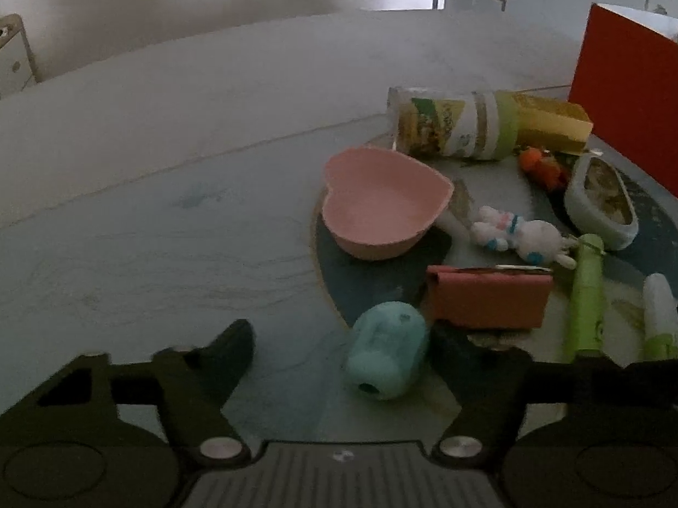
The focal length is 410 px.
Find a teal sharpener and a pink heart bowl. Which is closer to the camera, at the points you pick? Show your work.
Teal sharpener: pixel (385, 356), depth ≈ 12.7 cm
Pink heart bowl: pixel (383, 207), depth ≈ 19.7 cm
Comparison: 12.7 < 19.7
Answer: teal sharpener
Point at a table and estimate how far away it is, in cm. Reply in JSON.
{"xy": [127, 221], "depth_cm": 20.7}
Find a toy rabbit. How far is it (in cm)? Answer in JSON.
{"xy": [520, 234], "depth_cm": 18.4}
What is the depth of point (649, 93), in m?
0.225
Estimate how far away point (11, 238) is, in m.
0.201
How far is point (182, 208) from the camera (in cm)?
21.2
